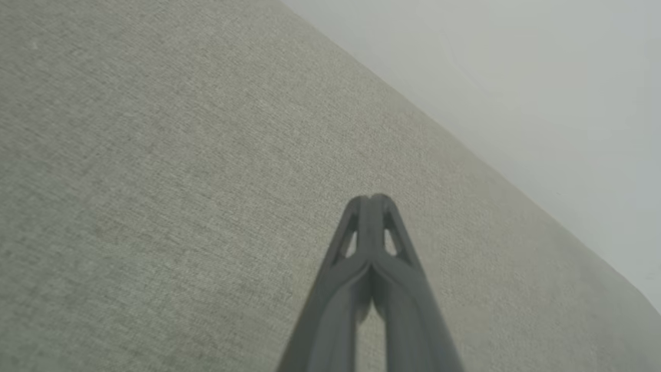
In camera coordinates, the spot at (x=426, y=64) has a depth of 58.3 centimetres.
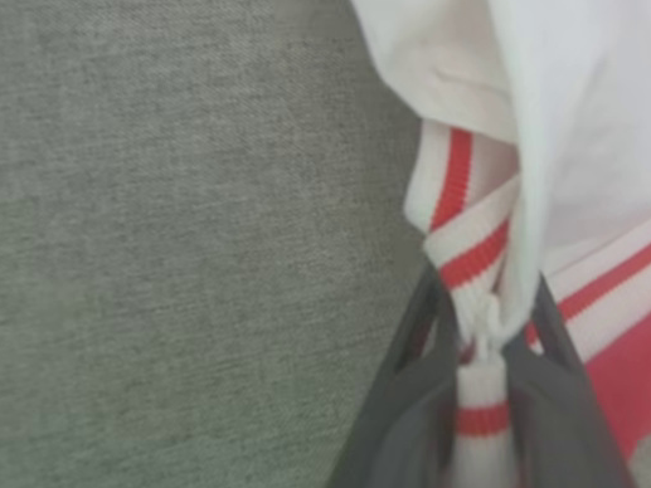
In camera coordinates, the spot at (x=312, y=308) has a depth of 14.9 centimetres.
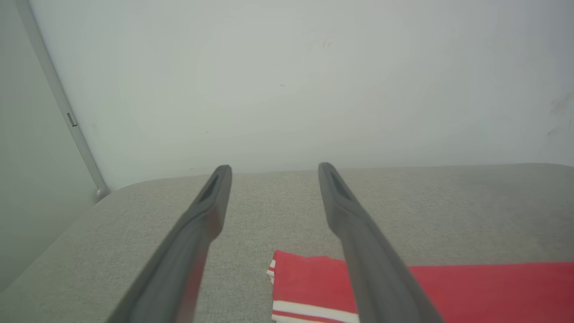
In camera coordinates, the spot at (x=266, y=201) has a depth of 37.8 centimetres.
